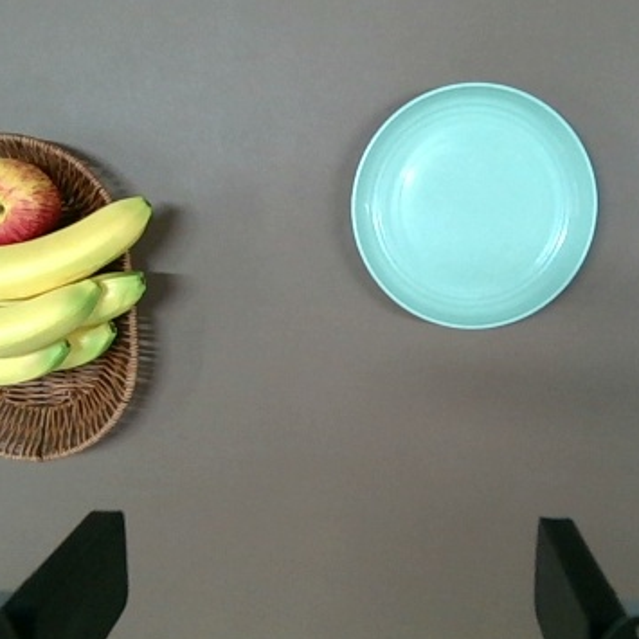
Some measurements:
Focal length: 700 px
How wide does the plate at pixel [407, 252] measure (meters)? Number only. 0.198
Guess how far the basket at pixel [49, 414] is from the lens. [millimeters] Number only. 616
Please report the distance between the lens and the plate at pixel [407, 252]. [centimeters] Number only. 59.0
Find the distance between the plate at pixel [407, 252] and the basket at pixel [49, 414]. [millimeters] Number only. 348
